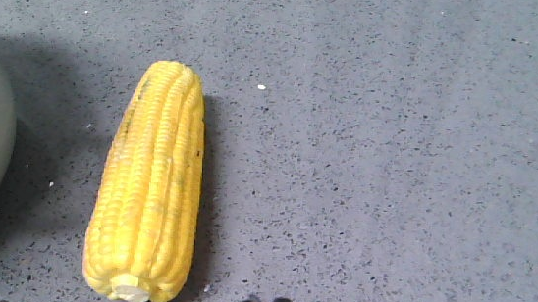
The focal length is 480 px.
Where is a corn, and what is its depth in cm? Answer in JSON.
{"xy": [141, 226], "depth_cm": 21.6}
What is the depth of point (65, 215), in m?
0.280
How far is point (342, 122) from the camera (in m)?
0.318
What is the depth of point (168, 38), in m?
0.383
